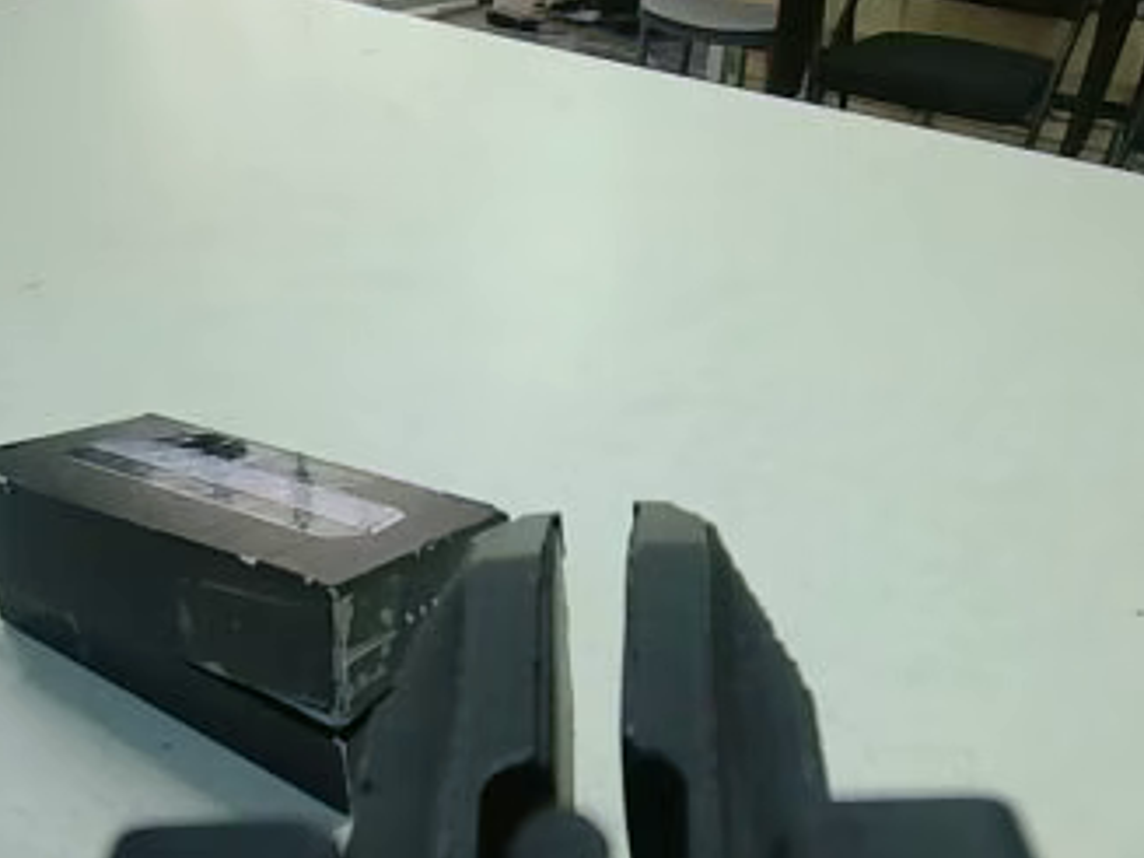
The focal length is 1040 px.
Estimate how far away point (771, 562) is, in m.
0.28
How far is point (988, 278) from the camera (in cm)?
43.9
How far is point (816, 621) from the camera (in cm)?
26.0
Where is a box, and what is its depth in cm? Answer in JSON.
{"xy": [250, 583], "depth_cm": 19.1}
